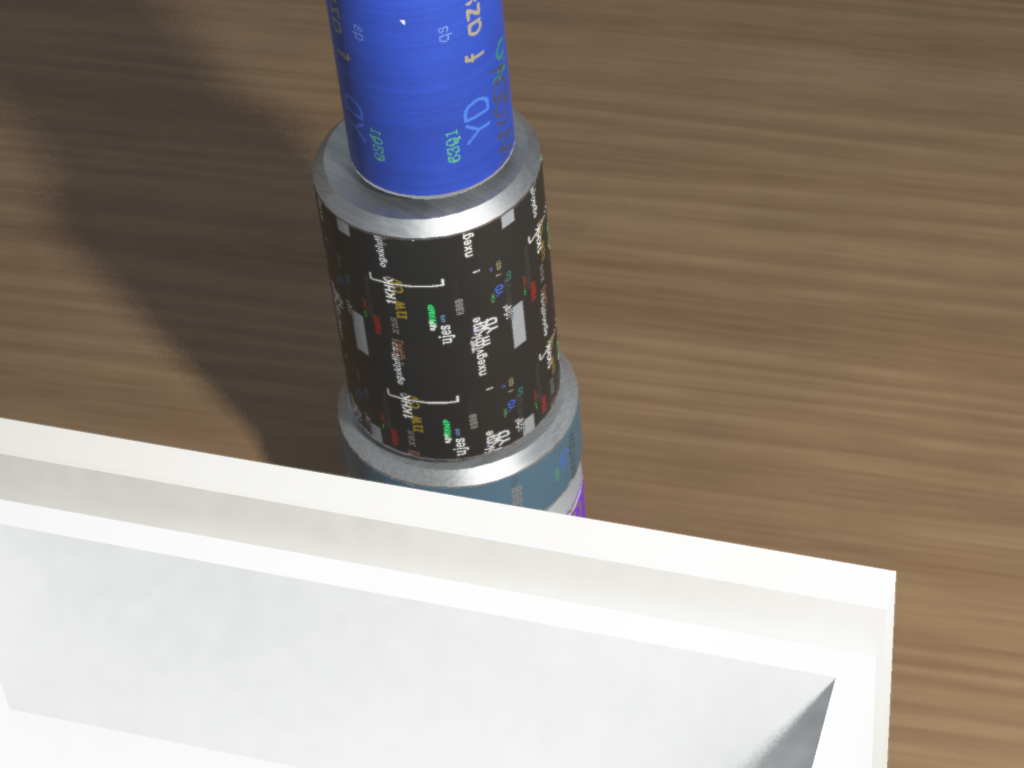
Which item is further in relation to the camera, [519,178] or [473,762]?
[519,178]

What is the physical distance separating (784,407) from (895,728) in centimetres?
15.6

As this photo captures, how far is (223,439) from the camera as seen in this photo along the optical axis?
1.012 metres

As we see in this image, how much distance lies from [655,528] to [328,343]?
0.165 m

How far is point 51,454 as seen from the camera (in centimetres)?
67.8

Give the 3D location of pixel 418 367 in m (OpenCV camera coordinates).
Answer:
(-0.031, -0.005, 0.862)

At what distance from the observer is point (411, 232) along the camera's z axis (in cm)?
82.1

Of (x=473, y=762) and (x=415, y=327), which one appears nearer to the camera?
(x=473, y=762)

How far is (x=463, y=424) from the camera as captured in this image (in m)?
0.881

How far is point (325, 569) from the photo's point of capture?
669mm

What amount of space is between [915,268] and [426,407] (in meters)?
0.264

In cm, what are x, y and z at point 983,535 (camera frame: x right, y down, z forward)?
(17.0, 5.5, 94.9)

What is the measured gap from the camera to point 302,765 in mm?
729

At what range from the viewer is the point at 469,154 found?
81.3 centimetres

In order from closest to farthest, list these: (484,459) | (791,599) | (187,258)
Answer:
1. (791,599)
2. (484,459)
3. (187,258)

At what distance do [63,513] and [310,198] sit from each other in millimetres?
434

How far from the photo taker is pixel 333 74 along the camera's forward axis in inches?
45.92

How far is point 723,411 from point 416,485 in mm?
156

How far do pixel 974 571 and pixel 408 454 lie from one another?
20.9 centimetres

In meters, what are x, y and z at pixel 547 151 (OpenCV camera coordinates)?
(0.015, -0.099, 1.118)

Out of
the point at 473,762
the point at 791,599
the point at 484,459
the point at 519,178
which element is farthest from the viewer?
the point at 484,459

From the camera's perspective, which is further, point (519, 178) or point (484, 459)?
point (484, 459)

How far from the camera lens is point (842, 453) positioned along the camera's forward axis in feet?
3.224
